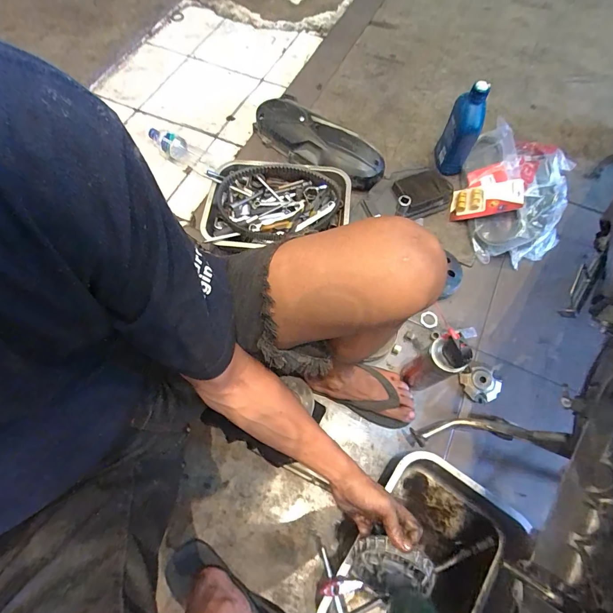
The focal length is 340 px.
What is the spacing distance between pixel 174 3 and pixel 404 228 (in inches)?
76.66

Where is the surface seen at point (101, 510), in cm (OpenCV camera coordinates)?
(-22.1, 21.9, 36.0)

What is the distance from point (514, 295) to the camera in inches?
33.98

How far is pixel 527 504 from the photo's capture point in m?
0.678

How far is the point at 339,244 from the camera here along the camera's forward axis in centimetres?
31.6

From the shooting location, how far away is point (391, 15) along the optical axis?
1.310 meters

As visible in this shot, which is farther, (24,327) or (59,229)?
(24,327)

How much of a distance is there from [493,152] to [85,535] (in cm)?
118.7

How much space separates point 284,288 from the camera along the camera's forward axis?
13.25 inches

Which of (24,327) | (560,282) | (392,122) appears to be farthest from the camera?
(392,122)

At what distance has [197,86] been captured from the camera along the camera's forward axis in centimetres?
136.2

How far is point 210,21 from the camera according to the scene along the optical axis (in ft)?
4.831

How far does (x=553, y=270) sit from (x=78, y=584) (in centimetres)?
106.1

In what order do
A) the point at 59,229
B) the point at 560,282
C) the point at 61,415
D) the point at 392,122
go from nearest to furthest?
1. the point at 59,229
2. the point at 61,415
3. the point at 560,282
4. the point at 392,122

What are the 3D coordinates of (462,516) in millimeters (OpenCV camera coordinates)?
(306, 414, 660)

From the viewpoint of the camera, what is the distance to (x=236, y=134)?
1.140 metres

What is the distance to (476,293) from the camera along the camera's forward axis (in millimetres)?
852

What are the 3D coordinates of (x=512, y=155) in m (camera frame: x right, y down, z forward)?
(0.595, -0.437, 0.970)

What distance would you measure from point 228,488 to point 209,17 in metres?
1.839

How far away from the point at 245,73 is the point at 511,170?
1.027 m

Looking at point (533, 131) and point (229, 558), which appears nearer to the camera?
point (229, 558)

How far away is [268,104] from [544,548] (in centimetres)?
121.9

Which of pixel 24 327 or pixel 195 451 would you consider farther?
pixel 195 451
